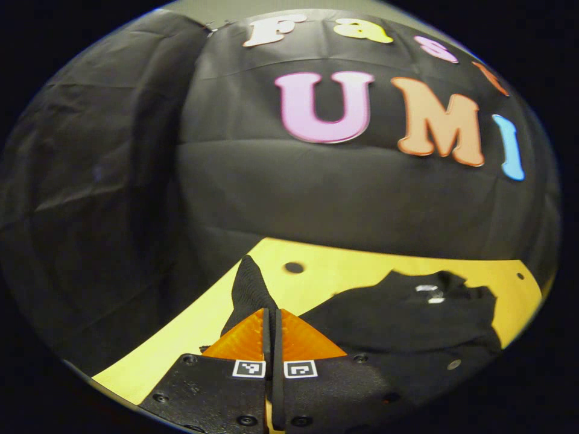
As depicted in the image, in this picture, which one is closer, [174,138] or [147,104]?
[147,104]

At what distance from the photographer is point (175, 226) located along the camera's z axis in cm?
69.2

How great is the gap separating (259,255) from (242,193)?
0.809 ft

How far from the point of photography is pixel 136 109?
0.38 metres

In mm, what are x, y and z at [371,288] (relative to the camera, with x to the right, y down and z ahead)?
(178, 172, 358)

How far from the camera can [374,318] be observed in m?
0.27

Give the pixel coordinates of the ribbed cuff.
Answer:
(249,289)

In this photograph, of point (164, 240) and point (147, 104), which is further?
point (164, 240)

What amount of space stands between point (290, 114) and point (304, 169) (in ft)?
0.63

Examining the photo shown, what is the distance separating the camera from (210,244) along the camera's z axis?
29.39 inches

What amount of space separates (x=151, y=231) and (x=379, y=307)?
73.3 centimetres

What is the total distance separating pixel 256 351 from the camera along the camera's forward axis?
73mm

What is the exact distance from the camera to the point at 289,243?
561 millimetres

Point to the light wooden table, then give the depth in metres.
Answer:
[178,343], 0.194 metres

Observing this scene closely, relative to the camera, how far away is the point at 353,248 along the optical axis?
575 millimetres

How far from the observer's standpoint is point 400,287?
353 mm

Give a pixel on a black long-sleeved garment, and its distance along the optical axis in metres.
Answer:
(401, 320), 0.256 metres

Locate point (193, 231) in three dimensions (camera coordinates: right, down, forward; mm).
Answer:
(-414, 70, 750)

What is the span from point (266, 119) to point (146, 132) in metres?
0.42

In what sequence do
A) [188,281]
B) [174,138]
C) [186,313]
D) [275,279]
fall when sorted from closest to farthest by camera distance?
[186,313], [275,279], [174,138], [188,281]
